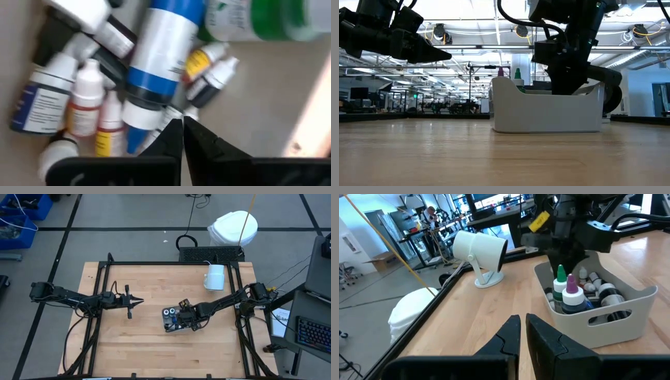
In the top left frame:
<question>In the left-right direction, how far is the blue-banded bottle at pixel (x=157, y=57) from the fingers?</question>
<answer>16mm to the left, more or less.</answer>
